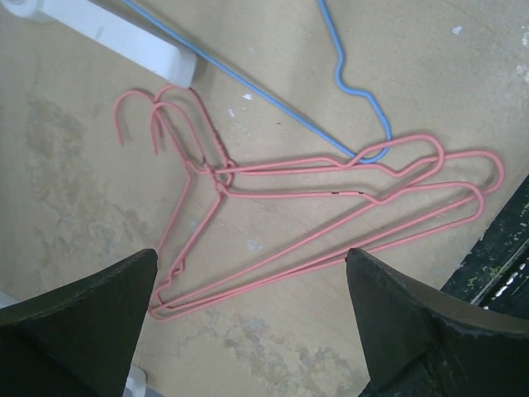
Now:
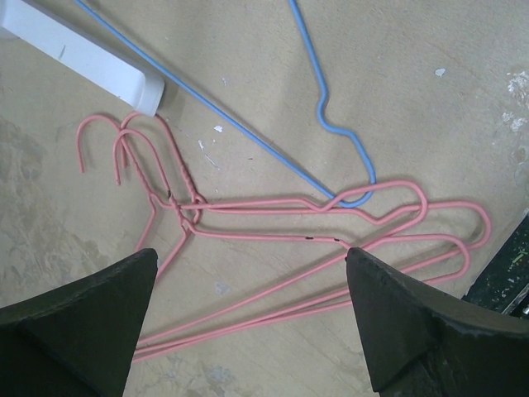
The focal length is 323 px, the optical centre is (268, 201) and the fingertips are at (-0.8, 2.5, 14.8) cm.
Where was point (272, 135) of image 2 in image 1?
[297, 100]
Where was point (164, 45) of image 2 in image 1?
[192, 19]
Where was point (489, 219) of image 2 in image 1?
[503, 166]
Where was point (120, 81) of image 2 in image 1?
[154, 56]
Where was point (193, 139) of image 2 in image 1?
[224, 108]
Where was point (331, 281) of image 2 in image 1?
[355, 233]
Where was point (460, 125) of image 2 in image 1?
[476, 80]
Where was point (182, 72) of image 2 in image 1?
[209, 46]
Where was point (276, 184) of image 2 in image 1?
[302, 145]
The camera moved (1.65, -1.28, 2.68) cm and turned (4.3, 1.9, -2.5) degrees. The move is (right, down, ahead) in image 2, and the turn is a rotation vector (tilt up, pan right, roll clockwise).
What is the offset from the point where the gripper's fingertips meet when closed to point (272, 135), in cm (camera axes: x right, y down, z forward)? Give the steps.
Same point in image 1: (297, 100)
Lens distortion: small
Corrected for the turn = (297, 100) rotated by (-4.3, -1.9, 2.5) degrees = (290, 127)
Shift in x = 290 - 272 = 18 px
Pixels from centre = 290 - 268 = 22 px
Depth = (focal length · move right - pixels from centre · move ahead) / shift = (323 · 1.65 - 22 · 2.68) / 18 = (532.95 - 58.96) / 18 = 473.99 / 18 = 26.3 cm
Right of the camera = (x - centre x) · depth / focal length = (272 - 268) · 26.3 / 323 = 0.3 cm
Down from the camera = (y - centre y) · depth / focal length = (135 - 201) · 26.3 / 323 = -5.4 cm
Offset = (right, down, depth) - fingertips = (0.3, -5.4, 26.3) - (-0.8, 2.5, 14.8) = (1.1, -7.9, 11.5) cm
Between the fingers? no
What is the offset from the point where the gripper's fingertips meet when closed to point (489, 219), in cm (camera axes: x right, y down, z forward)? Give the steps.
Same point in image 1: (503, 166)
Lens distortion: small, but there's too little parallax to triangulate reliably
Depth by eye ≈ 22.5 cm
Right of the camera ≈ 15.6 cm
Down from the camera ≈ 1.3 cm
Offset = (right, down, depth) - fingertips = (15.6, 1.3, 22.5) - (-0.8, 2.5, 14.8) = (16.4, -1.2, 7.7) cm
Between the fingers? no
